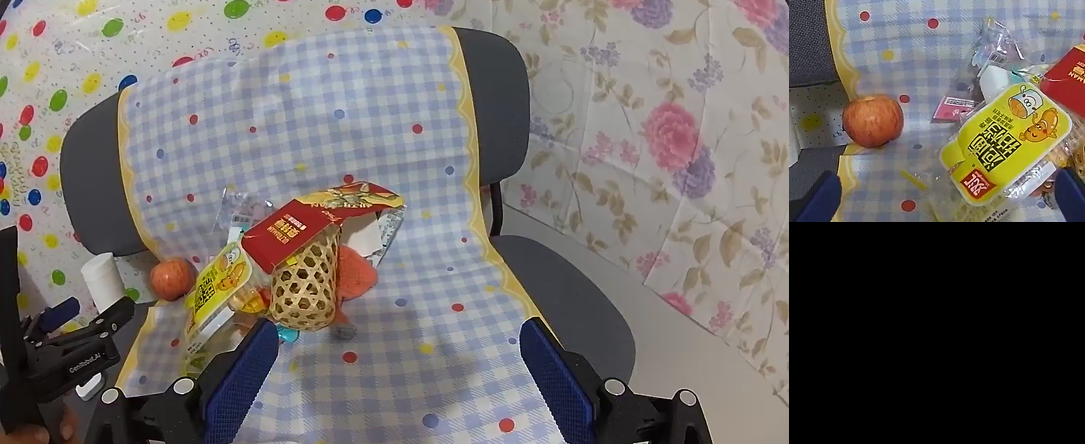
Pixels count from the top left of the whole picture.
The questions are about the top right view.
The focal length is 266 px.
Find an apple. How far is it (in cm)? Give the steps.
Location: (873, 120)
Edges: (842, 125), (904, 118)
Size in pixels = √((904 - 842)² + (125 - 118)²) = 62 px
True size ≈ 8.2 cm
Depth = focal length · true size / size in pixels = 266 · 8.2 / 62 = 35.2 cm
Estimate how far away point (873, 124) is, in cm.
32.2
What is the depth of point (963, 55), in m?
0.340
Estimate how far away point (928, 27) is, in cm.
31.4
